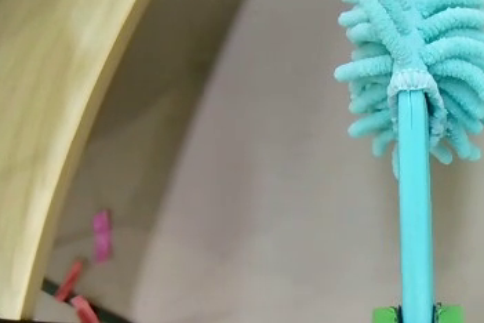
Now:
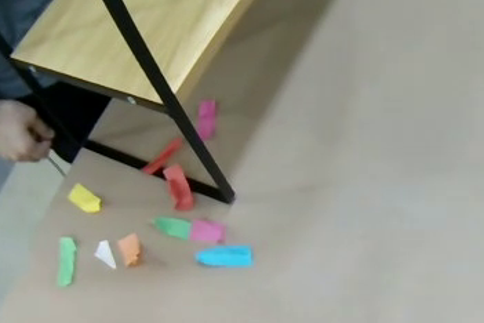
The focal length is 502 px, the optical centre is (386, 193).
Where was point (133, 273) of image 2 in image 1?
out of view
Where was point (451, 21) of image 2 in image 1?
hidden
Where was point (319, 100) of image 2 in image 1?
[210, 203]
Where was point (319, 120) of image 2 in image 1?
[212, 231]
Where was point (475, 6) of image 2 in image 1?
hidden
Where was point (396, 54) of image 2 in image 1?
[294, 130]
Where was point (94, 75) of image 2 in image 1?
out of view
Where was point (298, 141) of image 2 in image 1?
[193, 259]
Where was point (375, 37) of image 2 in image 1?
[269, 108]
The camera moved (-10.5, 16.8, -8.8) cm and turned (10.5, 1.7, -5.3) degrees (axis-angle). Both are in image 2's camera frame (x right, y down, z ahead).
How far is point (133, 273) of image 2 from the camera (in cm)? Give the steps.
Same point in image 1: out of view, so can't triangulate
Depth by eye ≈ 43.0 cm
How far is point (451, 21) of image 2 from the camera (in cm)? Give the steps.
Same point in image 1: hidden, so can't triangulate
Depth by eye ≈ 55.4 cm
